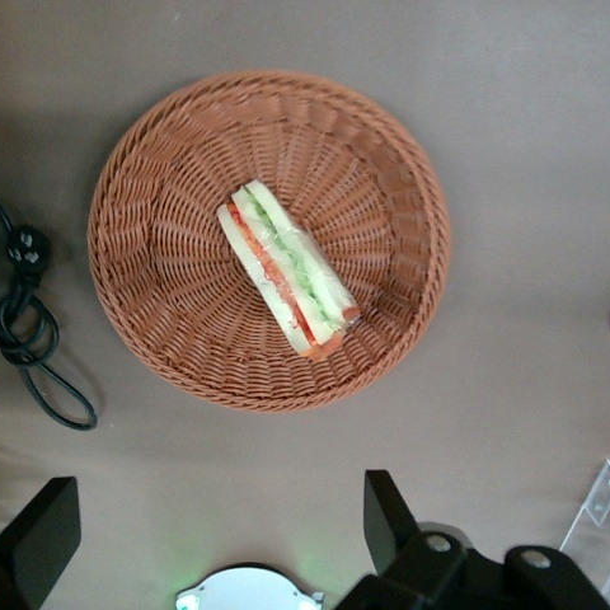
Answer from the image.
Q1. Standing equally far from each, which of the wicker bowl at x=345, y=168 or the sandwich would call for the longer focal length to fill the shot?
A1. the sandwich

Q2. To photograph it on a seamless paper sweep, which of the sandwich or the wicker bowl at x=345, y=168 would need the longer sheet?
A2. the wicker bowl

